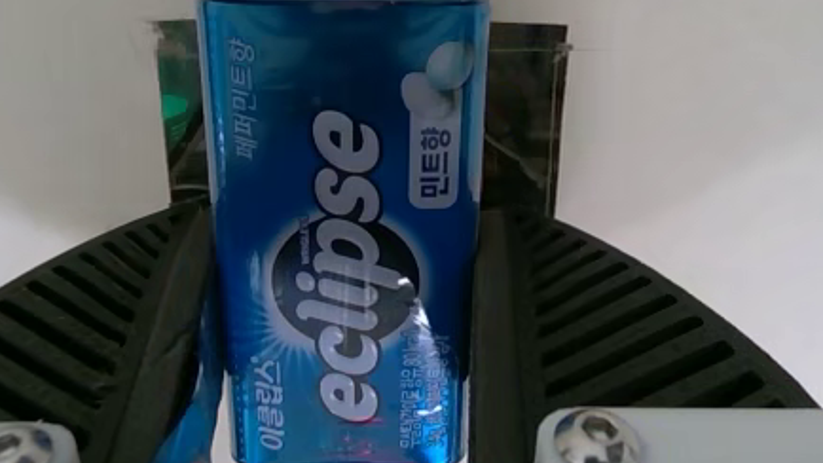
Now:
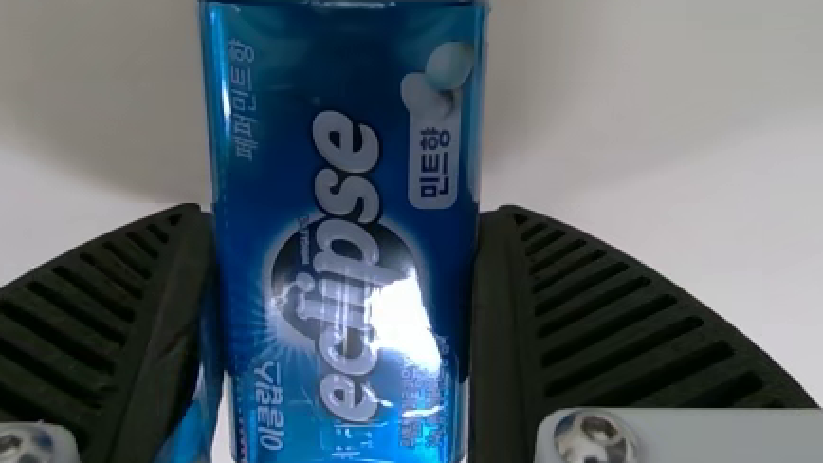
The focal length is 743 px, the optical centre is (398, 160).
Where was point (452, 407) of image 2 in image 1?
moved
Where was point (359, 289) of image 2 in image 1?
moved
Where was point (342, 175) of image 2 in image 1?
moved
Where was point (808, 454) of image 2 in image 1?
on the gripper
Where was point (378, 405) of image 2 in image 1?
moved
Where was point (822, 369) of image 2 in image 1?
out of view
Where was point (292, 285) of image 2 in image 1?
moved
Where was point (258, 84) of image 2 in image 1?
moved
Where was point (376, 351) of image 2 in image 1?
moved
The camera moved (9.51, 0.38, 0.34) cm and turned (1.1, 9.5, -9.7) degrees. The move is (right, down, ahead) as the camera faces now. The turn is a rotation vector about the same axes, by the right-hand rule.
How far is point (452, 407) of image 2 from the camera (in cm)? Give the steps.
Match in image 1: it moved, so can't triangulate
Estimated depth: about 11.6 cm
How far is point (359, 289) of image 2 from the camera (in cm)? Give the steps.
Match in image 1: it moved, so can't triangulate
Estimated depth: about 10.9 cm
